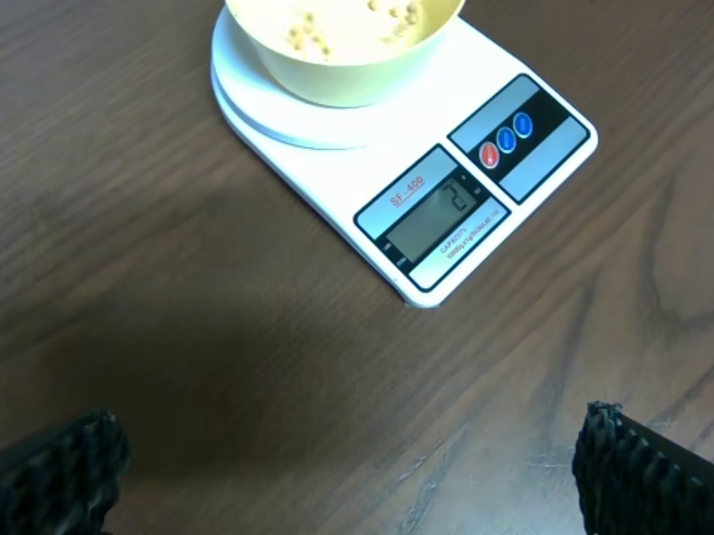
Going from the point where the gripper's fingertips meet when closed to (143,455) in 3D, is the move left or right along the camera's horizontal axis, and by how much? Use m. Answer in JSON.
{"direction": "left", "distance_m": 0.100}

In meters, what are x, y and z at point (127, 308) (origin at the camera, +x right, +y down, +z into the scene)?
(-0.122, 0.022, 0.255)

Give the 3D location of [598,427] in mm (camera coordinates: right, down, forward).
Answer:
(45, 30, 89)

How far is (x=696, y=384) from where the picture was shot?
23.9 cm

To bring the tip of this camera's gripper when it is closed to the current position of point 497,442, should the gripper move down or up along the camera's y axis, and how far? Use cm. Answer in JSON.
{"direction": "down", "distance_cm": 4.9}

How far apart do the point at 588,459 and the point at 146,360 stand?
0.705 ft

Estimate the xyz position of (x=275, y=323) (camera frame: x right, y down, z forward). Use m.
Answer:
(-0.042, 0.029, 0.251)

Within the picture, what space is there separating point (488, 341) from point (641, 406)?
0.079m

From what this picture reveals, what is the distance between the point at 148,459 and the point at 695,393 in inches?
10.56

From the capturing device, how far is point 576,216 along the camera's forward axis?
0.274 metres

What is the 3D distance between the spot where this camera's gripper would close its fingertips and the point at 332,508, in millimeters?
146

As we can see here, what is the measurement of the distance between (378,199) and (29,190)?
0.207 meters

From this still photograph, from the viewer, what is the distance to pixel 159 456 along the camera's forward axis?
0.746ft

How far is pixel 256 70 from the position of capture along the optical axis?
26.7 centimetres

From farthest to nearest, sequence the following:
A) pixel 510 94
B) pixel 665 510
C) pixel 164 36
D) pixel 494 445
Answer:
pixel 164 36 > pixel 510 94 > pixel 494 445 > pixel 665 510

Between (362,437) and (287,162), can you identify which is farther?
(287,162)

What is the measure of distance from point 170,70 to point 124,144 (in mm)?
62

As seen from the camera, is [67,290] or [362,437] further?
[67,290]

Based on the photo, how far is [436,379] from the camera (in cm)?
24.0

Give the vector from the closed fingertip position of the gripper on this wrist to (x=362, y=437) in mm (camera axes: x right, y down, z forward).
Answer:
(4, 48, 135)

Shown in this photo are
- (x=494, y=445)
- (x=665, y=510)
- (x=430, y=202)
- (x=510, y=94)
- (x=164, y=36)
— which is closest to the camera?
(x=665, y=510)

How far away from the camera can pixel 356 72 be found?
0.216m

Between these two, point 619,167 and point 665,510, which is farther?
point 619,167

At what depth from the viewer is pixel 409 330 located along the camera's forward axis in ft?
0.818

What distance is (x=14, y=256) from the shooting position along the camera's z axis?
266 mm

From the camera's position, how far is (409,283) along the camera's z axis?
24.3 cm

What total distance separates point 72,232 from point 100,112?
0.277ft
